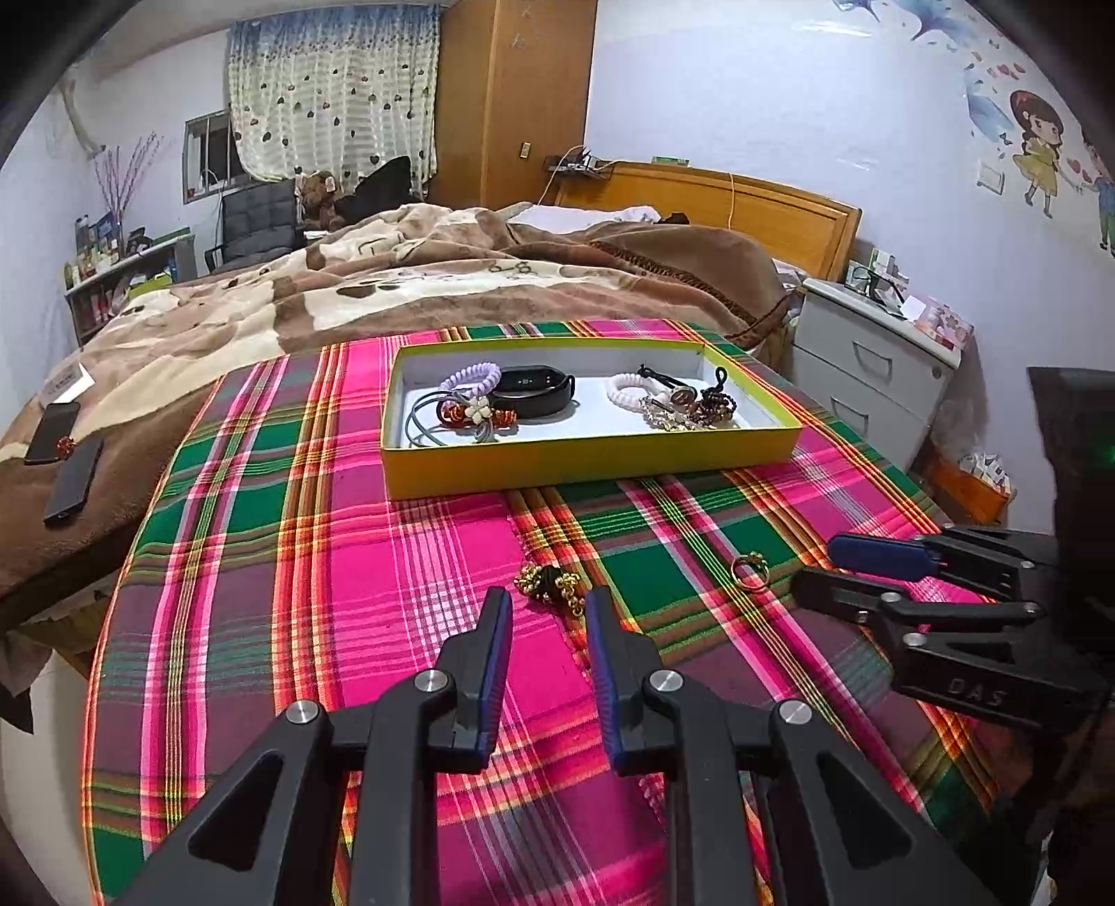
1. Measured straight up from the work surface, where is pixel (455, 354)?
About 0.022 m
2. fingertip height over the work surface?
About 0.047 m
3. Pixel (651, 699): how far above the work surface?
About 0.081 m
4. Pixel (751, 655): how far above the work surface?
About 0.000 m
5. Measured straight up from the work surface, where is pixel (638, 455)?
About 0.018 m
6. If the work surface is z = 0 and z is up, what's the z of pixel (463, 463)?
About 0.022 m
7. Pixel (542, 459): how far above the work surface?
About 0.020 m
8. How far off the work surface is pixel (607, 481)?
About 0.000 m
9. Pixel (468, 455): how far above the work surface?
About 0.027 m
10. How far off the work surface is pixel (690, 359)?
About 0.018 m
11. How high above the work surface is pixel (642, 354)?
About 0.019 m
